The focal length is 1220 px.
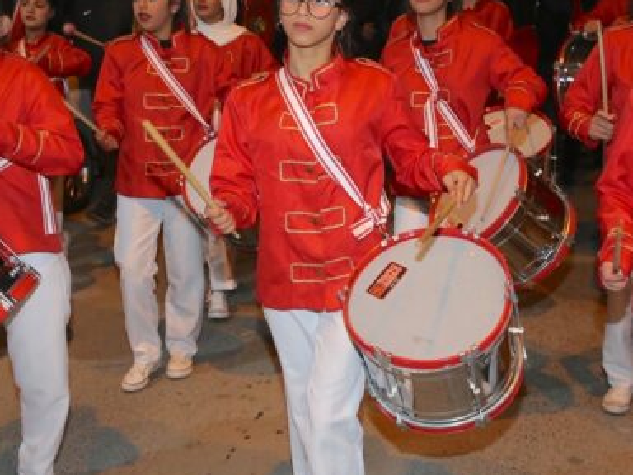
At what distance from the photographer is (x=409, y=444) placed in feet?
17.1

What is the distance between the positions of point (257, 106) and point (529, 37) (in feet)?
22.8

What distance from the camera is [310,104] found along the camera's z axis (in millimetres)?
3751

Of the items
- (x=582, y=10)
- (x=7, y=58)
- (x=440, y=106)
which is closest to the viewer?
(x=7, y=58)

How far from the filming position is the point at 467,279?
3.52 meters

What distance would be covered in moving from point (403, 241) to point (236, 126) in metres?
0.68

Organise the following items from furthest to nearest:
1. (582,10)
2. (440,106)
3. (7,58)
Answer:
1. (582,10)
2. (440,106)
3. (7,58)

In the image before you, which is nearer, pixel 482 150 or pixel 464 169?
pixel 464 169

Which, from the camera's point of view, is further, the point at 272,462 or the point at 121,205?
the point at 121,205

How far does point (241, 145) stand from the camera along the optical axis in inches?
152

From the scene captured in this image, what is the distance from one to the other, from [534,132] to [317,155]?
246 centimetres

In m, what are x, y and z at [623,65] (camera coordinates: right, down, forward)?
(1.34, -0.75, 5.30)

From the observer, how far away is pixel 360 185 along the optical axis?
3762 mm

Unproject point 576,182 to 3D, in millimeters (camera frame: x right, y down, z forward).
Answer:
(2430, -517, 11341)

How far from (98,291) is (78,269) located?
2.06 feet

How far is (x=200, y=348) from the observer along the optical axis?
6740 millimetres

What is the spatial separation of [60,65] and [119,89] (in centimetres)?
140

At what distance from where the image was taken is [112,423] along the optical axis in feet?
18.6

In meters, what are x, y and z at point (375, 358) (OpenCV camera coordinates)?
(0.16, 0.33, 3.32)

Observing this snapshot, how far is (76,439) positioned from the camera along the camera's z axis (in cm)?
547

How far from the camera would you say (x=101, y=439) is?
215 inches

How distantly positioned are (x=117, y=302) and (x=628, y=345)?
345 centimetres
